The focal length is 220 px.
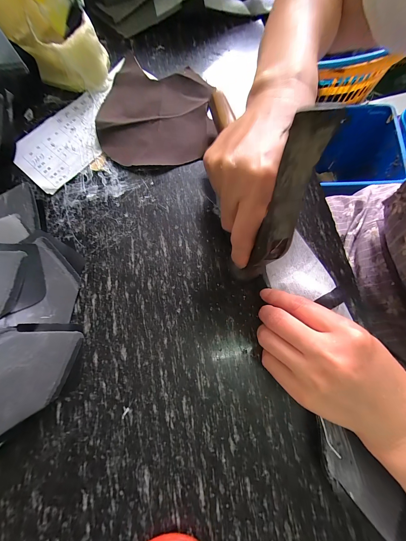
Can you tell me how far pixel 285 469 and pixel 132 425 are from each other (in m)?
0.135

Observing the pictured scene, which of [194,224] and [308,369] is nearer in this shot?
[308,369]

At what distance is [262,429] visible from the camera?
0.626 ft

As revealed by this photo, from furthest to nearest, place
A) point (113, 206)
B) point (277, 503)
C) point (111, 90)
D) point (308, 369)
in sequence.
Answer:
point (111, 90), point (113, 206), point (277, 503), point (308, 369)

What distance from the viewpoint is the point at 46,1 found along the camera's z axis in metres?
0.245

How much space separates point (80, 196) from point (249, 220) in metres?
0.212

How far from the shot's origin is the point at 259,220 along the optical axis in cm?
15.0

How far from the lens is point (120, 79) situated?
0.298 m

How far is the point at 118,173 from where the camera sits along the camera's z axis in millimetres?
263

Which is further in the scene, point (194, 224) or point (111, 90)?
point (111, 90)

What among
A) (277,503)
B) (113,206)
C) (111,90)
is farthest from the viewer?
(111,90)

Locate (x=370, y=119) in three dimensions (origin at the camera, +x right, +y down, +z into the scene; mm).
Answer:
(480, -434, 626)

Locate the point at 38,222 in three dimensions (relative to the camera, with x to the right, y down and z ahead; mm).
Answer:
(-183, -53, 242)

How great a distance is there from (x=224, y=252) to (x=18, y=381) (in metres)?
0.211

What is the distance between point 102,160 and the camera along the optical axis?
268 millimetres

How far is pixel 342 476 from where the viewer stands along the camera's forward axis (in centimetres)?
16.5

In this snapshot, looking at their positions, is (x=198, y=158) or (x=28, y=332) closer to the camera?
(x=28, y=332)

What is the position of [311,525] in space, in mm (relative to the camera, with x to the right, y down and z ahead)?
(86, 202, 172)

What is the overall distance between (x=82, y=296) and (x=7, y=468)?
0.510 feet

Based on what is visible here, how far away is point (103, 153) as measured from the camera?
0.268 meters

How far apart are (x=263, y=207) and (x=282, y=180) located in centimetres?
2.7

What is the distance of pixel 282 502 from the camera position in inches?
6.96

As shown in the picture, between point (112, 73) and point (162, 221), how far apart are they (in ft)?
0.775
